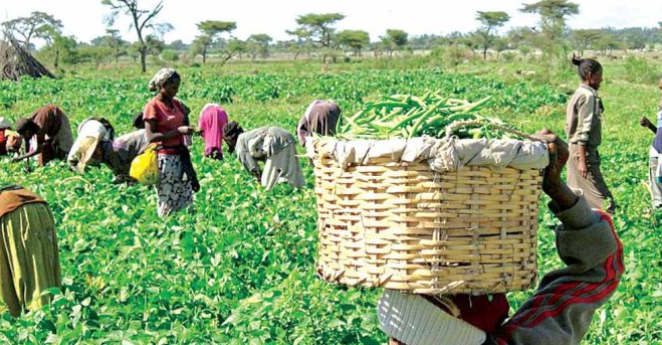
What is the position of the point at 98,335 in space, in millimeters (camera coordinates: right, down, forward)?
(-1094, 767, 4275)

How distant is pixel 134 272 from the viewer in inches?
212

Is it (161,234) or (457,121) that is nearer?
(457,121)

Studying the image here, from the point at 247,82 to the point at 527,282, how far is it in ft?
90.8

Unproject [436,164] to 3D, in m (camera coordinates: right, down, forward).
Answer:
(0.23, -0.02, 1.96)

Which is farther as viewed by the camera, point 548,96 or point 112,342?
point 548,96

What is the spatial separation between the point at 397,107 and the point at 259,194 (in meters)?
6.34

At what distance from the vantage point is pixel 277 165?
8778mm

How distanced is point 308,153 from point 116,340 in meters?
2.19

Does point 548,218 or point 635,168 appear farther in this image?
point 635,168

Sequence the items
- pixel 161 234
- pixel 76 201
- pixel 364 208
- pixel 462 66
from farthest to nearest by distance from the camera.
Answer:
pixel 462 66 > pixel 76 201 > pixel 161 234 > pixel 364 208

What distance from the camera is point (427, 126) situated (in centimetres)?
210

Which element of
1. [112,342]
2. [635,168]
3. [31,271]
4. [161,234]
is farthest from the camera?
[635,168]

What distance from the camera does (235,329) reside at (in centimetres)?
442

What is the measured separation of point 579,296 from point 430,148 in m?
0.76

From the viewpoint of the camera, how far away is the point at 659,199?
26.1 ft

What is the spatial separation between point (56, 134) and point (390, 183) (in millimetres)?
9188

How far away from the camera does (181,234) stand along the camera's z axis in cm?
638

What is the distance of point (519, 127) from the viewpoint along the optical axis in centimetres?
230

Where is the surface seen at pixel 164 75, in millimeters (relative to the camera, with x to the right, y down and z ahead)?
(-1275, -737, 6948)

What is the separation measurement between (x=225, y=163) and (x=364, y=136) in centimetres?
857

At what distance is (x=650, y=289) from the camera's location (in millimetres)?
5167

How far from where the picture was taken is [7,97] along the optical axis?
24.7 meters
